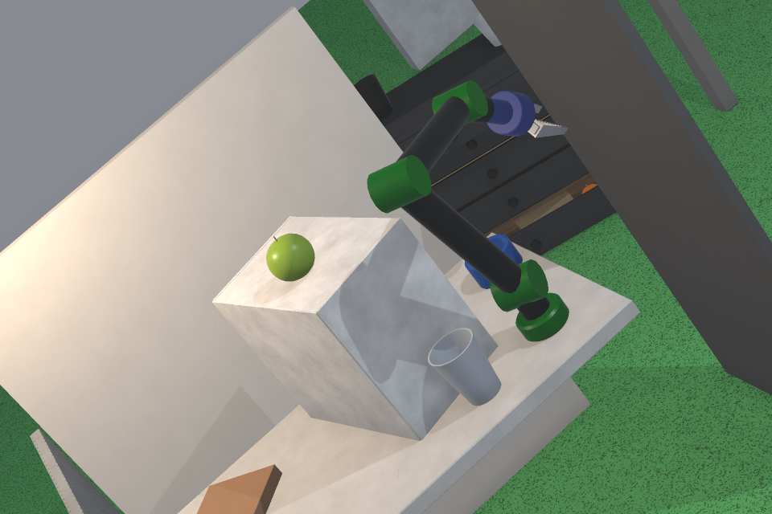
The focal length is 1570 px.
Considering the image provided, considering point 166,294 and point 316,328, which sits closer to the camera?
point 316,328

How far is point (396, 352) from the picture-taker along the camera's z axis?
251.9 centimetres

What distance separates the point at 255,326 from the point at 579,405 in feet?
3.41

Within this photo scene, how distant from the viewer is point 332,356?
99.51 inches

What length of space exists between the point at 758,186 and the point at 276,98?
1.31 m

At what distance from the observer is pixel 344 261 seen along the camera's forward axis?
2516mm

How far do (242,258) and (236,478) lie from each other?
1.619 ft

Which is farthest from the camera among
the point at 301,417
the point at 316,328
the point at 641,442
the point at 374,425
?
the point at 641,442

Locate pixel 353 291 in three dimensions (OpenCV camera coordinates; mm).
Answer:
(-51, 54, 2468)

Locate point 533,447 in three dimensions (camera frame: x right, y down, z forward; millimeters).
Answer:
(322, 417, 3427)

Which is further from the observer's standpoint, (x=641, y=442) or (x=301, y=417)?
(x=641, y=442)

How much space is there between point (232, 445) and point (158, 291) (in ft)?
1.20

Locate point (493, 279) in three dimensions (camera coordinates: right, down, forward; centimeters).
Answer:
(17.1, 3.7, 250.2)

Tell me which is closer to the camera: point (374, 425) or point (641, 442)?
point (374, 425)

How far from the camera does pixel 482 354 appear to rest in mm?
2506

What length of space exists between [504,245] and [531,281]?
27.7 cm

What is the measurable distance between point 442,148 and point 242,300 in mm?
443

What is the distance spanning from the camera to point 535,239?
4053 mm

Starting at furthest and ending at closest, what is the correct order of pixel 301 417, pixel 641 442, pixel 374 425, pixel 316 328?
pixel 641 442 > pixel 301 417 > pixel 374 425 > pixel 316 328

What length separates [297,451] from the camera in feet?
9.08

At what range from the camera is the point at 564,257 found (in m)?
4.02

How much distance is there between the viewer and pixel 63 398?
9.855 ft

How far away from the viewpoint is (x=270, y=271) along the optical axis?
255.1 cm
